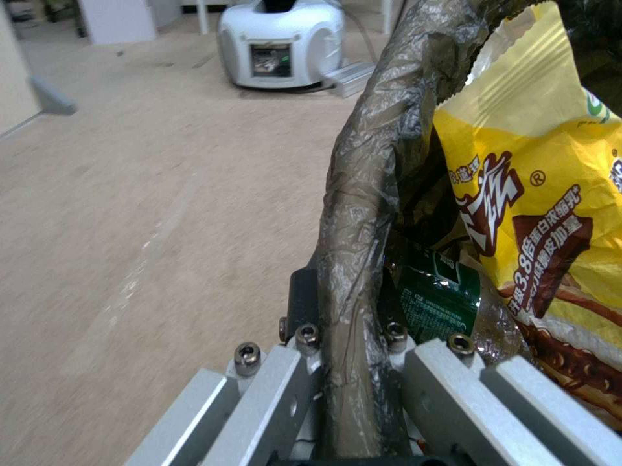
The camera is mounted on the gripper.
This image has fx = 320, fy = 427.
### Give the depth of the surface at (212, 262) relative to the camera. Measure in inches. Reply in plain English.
Approximately 26.2 inches.

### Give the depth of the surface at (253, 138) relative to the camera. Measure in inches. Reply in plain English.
Approximately 40.6 inches.

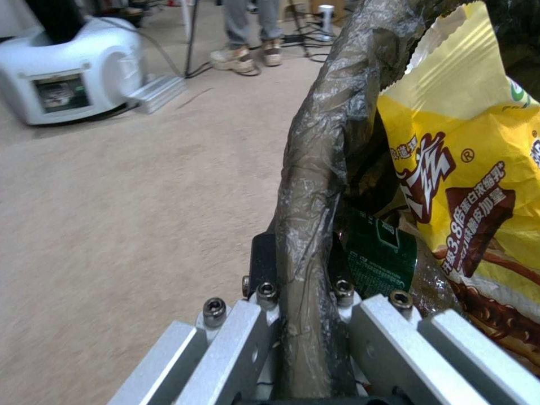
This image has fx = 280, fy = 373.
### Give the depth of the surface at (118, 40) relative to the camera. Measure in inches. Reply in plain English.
Approximately 43.5 inches.

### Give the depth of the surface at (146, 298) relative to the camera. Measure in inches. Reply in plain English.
Approximately 21.8 inches.

